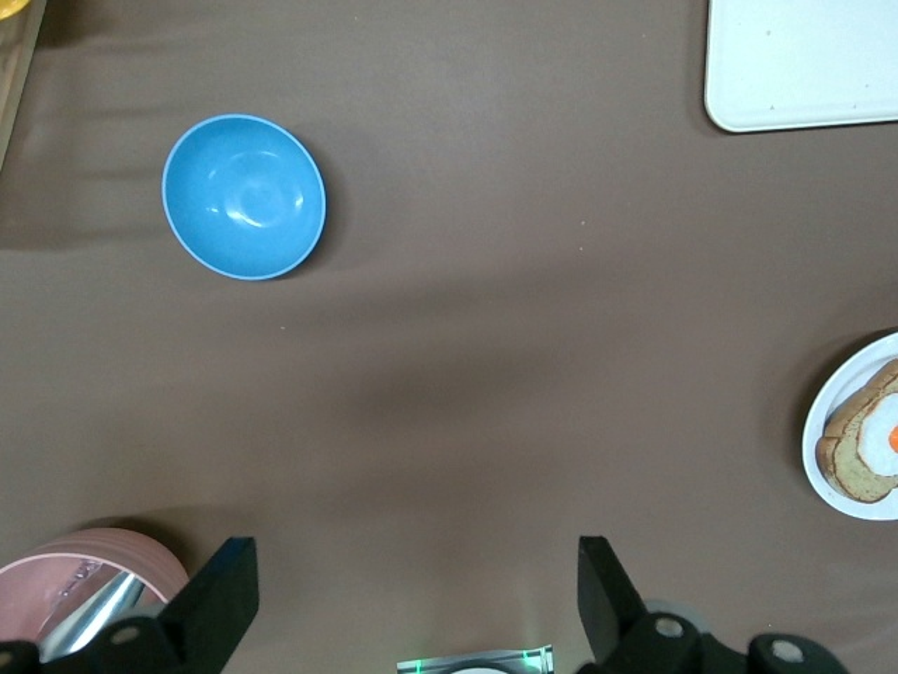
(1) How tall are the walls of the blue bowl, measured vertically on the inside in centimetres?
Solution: 3.9 centimeters.
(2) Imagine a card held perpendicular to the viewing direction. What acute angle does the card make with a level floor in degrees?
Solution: 16°.
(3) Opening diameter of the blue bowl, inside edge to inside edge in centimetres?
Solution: 12.5 centimeters.
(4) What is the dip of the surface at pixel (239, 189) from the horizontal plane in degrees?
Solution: 11°.
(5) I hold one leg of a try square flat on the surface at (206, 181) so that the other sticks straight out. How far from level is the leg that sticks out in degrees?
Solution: 50°.
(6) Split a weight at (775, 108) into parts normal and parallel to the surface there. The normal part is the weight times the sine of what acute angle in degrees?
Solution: 88°.
